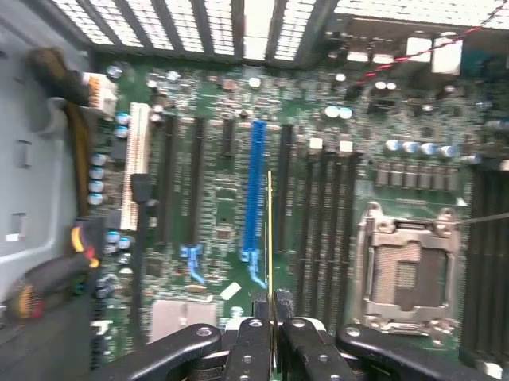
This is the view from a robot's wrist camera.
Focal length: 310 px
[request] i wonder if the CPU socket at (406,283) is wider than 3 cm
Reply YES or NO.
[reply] YES
